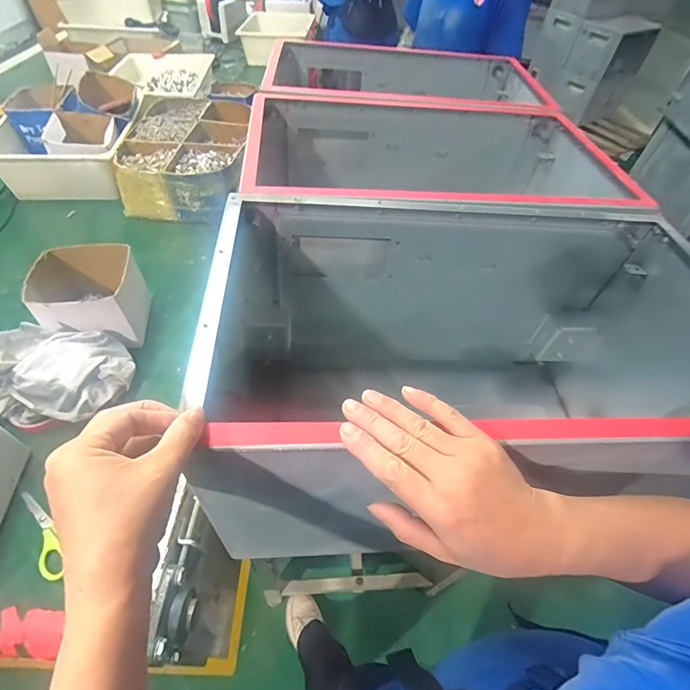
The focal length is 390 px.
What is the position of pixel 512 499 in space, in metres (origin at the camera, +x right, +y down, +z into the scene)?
(0.100, 0.092, 0.235)

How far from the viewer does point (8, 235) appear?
0.836 m

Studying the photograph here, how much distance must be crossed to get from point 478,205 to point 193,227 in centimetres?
70.0

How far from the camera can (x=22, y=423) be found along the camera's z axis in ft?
1.847

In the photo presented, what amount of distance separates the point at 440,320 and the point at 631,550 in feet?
1.335

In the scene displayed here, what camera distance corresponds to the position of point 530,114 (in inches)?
27.33

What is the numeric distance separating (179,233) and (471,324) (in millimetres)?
698

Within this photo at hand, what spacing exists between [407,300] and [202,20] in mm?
1930

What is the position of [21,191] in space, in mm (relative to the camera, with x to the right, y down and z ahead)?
(-743, -352, 906)

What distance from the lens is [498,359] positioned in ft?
2.279

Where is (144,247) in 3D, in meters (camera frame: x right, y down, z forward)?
(-0.446, -0.217, 0.880)

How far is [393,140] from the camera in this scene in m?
0.706

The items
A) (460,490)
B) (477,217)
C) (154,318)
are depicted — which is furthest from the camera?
(154,318)

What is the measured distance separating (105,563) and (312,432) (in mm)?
128

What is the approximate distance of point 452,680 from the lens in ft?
1.208

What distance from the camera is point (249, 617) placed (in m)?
1.036

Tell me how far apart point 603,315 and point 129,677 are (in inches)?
26.33

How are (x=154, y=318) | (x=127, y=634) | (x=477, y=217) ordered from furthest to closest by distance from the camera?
1. (x=154, y=318)
2. (x=477, y=217)
3. (x=127, y=634)

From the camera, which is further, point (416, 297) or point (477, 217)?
point (416, 297)

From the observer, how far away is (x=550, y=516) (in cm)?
23.9

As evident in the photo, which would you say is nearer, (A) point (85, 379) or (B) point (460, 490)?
(B) point (460, 490)

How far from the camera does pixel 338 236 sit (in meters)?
0.488

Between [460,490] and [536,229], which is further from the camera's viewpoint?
[536,229]
